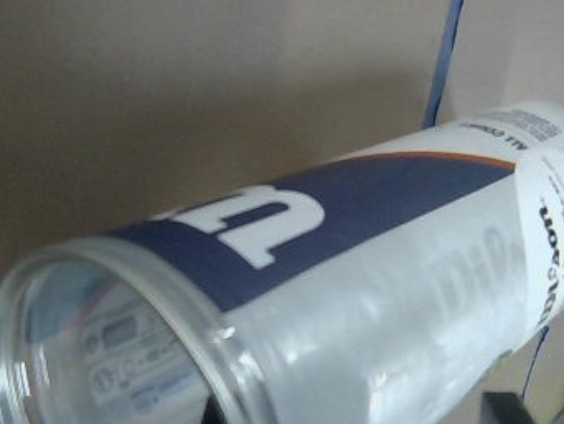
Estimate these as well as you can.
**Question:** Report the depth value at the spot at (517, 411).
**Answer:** 137 millimeters

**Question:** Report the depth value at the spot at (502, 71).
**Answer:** 321 millimeters

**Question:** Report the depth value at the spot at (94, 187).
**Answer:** 172 millimeters

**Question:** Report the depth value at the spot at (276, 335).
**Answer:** 132 millimeters

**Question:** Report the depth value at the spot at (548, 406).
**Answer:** 619 millimeters

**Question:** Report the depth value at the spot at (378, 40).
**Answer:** 240 millimeters

